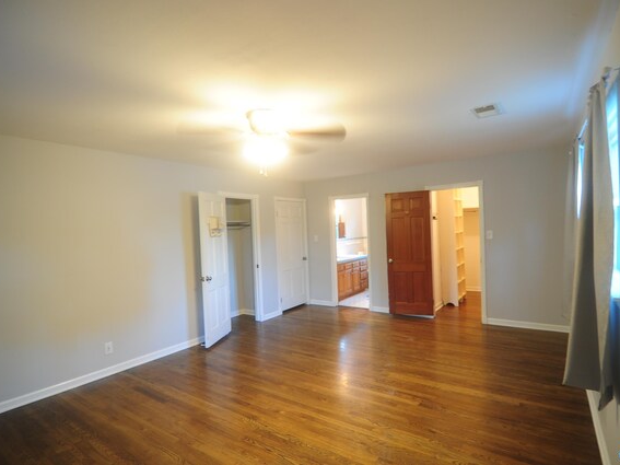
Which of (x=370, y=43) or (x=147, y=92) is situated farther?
(x=147, y=92)

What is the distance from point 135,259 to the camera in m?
3.92

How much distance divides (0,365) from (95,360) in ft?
2.53

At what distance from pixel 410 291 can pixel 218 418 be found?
3.66 m

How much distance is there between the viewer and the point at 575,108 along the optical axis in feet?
9.00

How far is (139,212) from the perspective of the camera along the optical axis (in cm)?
398

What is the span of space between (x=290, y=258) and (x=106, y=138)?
372 cm

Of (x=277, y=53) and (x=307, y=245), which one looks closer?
(x=277, y=53)

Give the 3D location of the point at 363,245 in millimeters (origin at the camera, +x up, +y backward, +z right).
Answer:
(-359, -8862, 1480)

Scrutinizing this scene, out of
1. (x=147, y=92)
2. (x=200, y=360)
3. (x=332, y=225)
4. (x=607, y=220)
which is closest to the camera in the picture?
(x=607, y=220)

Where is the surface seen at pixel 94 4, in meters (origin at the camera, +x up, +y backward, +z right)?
(0.96, -1.39, -0.90)

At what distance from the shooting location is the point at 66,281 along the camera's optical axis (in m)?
3.37

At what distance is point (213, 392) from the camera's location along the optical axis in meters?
3.15

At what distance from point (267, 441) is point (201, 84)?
2.53 m

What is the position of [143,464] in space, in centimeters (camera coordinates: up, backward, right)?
(-155, -221, -111)

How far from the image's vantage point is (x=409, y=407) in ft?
8.83

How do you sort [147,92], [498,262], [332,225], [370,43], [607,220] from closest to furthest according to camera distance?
[607,220]
[370,43]
[147,92]
[498,262]
[332,225]

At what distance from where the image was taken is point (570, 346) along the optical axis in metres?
1.85

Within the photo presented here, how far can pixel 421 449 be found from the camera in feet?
7.18

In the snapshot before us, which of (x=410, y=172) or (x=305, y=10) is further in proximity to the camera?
(x=410, y=172)

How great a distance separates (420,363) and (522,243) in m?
2.41

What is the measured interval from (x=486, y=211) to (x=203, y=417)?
444cm

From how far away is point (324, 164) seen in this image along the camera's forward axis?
483 cm
